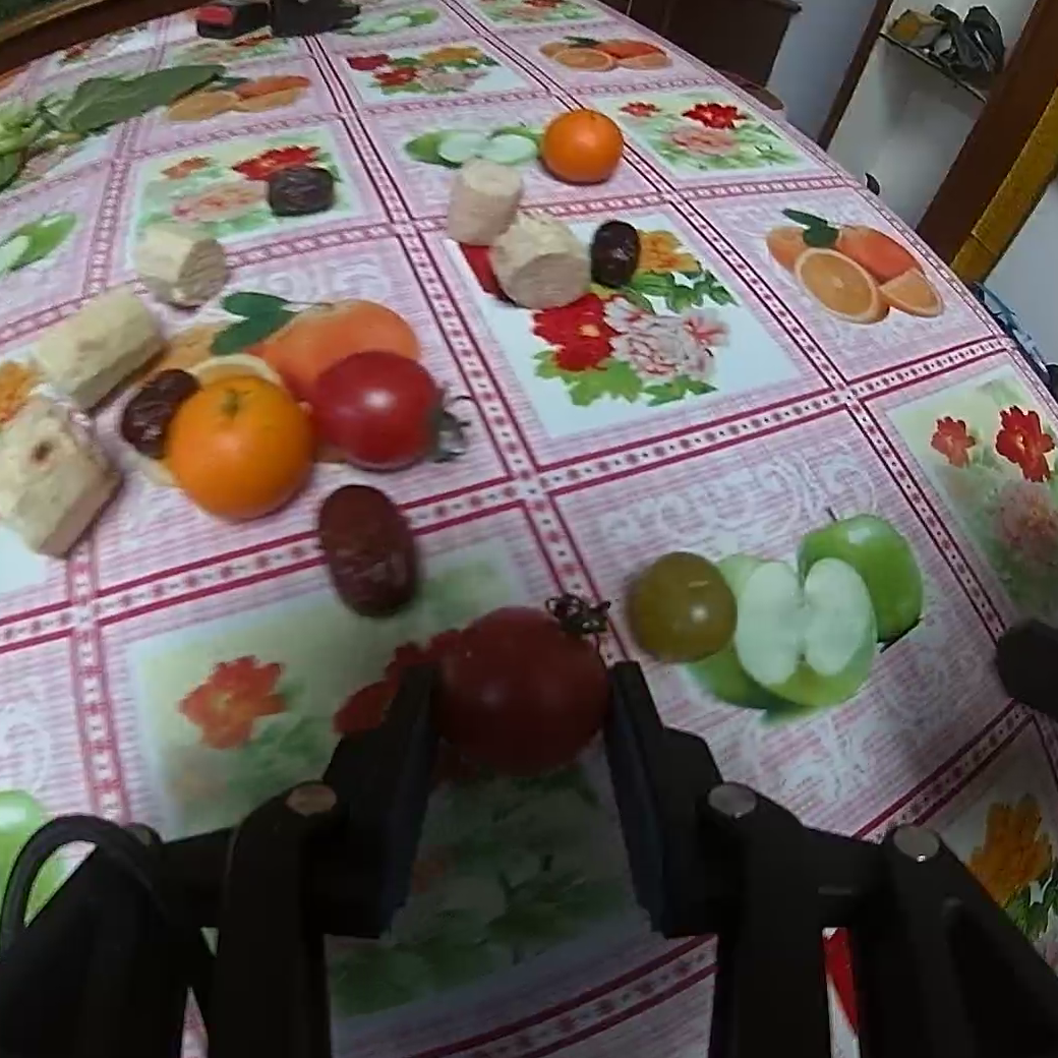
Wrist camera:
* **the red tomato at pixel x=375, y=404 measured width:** 0.031 metres.
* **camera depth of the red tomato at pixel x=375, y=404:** 0.142 metres.
